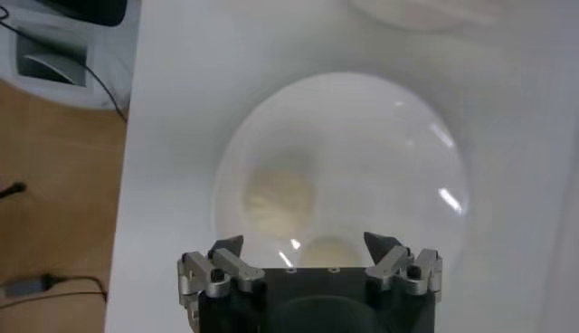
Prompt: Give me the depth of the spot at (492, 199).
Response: 410 mm.

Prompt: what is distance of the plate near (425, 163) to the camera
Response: 378 mm.

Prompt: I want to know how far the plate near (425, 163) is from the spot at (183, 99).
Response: 303 mm.

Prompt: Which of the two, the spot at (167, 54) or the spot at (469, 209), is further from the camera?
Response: The spot at (469, 209).

